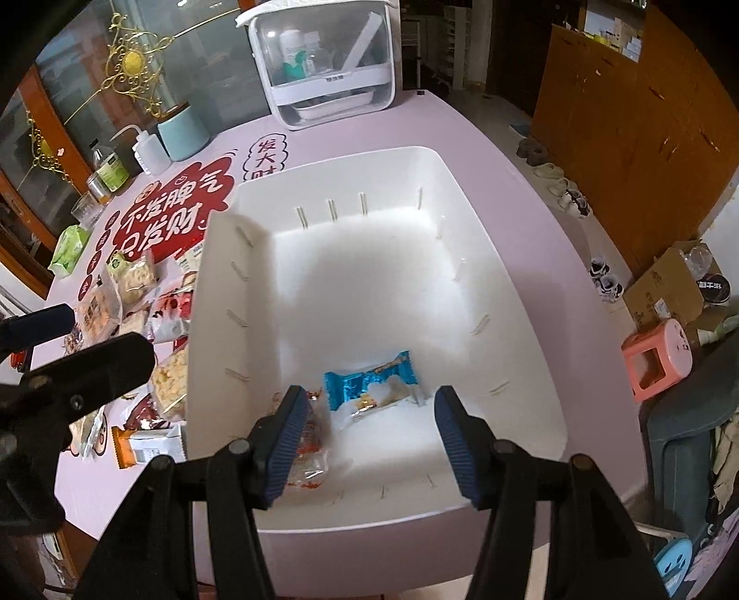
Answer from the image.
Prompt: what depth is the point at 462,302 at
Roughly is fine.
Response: 27 centimeters

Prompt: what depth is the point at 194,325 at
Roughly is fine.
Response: 19 centimeters

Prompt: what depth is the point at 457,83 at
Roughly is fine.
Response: 209 centimeters

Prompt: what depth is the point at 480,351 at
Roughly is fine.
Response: 24 centimeters

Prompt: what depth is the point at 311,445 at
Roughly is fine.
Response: 21 centimeters

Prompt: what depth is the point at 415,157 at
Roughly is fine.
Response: 27 centimeters

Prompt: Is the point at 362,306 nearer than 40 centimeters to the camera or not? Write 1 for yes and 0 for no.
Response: 1

